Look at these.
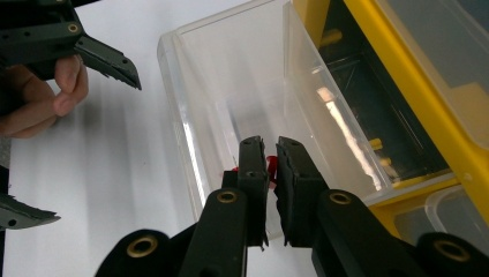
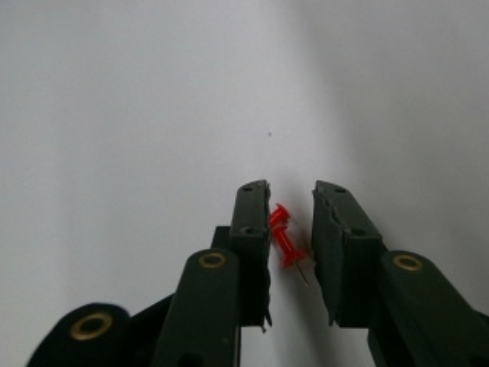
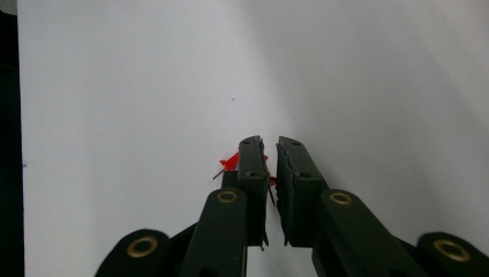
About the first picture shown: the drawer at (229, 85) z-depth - 22 cm
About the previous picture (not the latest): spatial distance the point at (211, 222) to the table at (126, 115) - 8 cm
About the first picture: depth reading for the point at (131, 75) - 16 cm
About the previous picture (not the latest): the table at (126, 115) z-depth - 19 cm
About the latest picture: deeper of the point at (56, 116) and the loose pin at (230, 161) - the point at (56, 116)
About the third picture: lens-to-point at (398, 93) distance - 13 cm
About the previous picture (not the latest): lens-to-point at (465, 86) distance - 14 cm
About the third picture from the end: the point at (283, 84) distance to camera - 23 cm
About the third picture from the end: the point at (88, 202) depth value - 22 cm
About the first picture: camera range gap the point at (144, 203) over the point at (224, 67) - 3 cm
